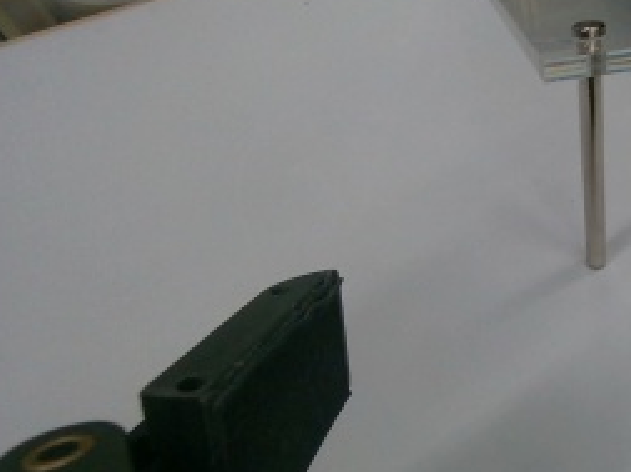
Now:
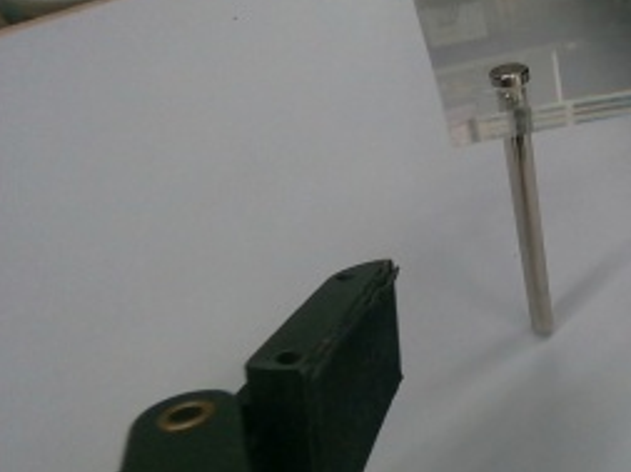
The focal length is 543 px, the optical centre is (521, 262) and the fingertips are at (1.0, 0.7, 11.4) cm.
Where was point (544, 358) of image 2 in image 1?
[593, 292]
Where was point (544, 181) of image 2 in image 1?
[609, 124]
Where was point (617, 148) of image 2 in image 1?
out of view
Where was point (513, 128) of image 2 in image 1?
[589, 71]
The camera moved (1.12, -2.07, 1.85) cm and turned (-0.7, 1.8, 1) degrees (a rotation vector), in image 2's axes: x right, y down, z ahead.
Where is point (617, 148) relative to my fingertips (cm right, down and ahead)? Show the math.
Same point in image 1: out of view, so can't triangulate
Depth ≈ 19.0 cm
Right of the camera = (x - centre x) × depth / focal length = (617 - 521) × 19.0 / 543 = 3.4 cm
Down from the camera = (y - centre y) × depth / focal length = (148 - 262) × 19.0 / 543 = -4.0 cm
Offset = (right, down, depth) - fingertips = (3.4, -4.0, 19.0) - (1.0, 0.7, 11.4) = (2.4, -4.7, 7.6) cm
Between the fingers? no
